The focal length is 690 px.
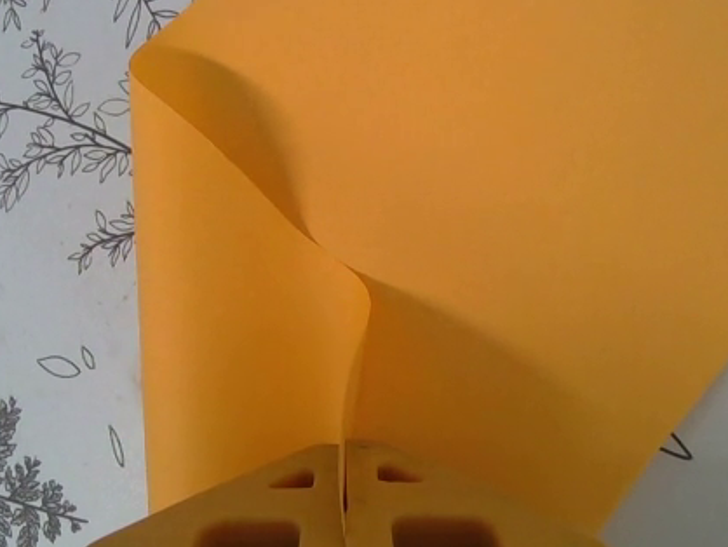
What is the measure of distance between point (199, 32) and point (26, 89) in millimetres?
39

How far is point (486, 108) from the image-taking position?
3.78 inches

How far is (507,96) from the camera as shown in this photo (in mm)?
95

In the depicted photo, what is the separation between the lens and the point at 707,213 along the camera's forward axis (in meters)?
0.085

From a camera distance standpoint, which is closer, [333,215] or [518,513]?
[518,513]

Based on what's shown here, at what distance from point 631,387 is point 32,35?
123mm

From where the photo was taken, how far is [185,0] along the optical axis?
0.389 feet

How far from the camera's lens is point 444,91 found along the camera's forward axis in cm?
9.9

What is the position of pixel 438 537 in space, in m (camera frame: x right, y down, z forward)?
(0.008, 0.028, 0.075)

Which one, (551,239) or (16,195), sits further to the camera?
(16,195)

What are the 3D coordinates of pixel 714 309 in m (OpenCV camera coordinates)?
(0.043, 0.004, 0.085)

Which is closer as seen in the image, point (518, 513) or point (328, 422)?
point (518, 513)

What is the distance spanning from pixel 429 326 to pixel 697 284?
0.112 ft

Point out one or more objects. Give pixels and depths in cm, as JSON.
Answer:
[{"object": "paper", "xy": [566, 126], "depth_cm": 9.2}]

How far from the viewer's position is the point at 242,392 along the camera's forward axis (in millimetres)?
103

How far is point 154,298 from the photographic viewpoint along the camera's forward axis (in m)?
0.110

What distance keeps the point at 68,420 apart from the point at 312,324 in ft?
0.157

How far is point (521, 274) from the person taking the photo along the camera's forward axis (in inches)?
3.62
